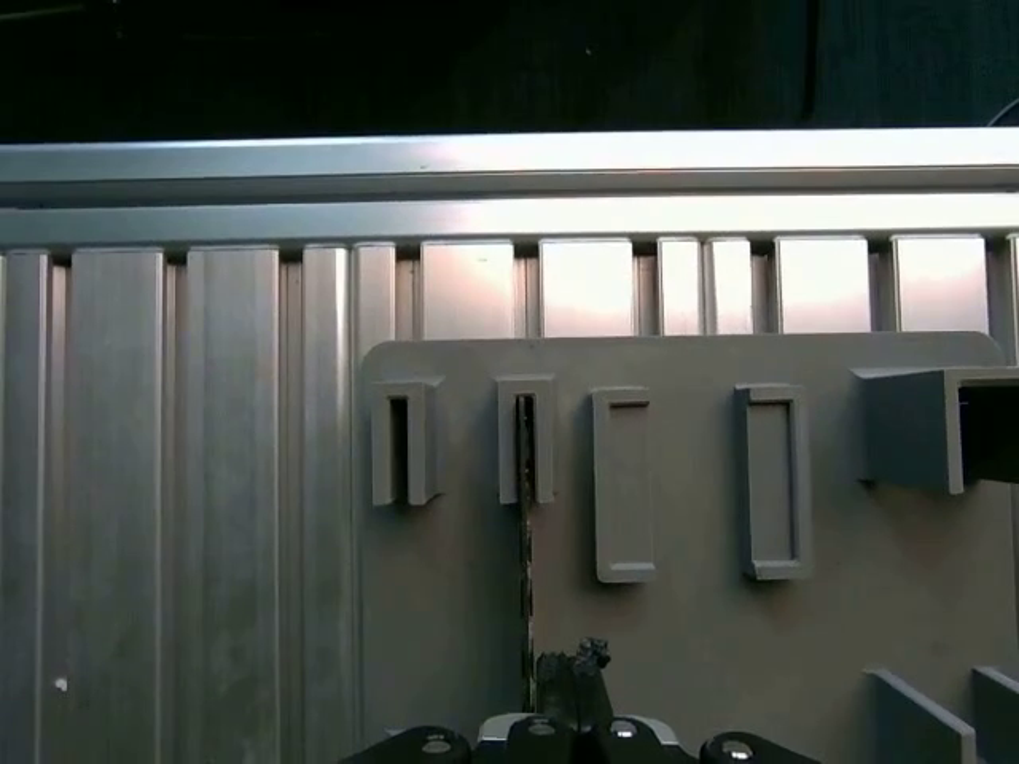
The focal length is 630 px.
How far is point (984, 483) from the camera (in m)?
0.202
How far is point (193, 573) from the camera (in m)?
0.205
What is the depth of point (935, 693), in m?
0.200
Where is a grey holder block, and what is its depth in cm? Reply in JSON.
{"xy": [940, 425], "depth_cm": 16.6}
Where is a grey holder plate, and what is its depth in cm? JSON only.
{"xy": [766, 589], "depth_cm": 20.0}
